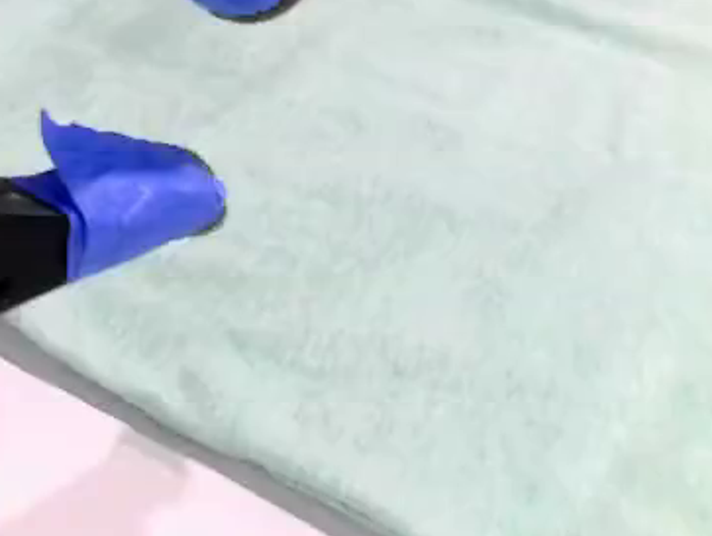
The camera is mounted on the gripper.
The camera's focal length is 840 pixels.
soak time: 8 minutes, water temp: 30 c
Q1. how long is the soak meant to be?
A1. the soak is meant to be 8 minutes.

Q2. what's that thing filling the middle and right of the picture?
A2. a pale green cloth

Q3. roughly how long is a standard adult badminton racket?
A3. about 67 cm

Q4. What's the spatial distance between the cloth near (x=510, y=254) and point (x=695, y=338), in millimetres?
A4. About 36 mm

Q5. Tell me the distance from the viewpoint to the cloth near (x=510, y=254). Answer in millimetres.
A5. About 170 mm

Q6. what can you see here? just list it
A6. pale green cloth, blue-tipped gripper fingers, pinkish-white surface

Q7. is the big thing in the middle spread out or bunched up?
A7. spread out mostly flat

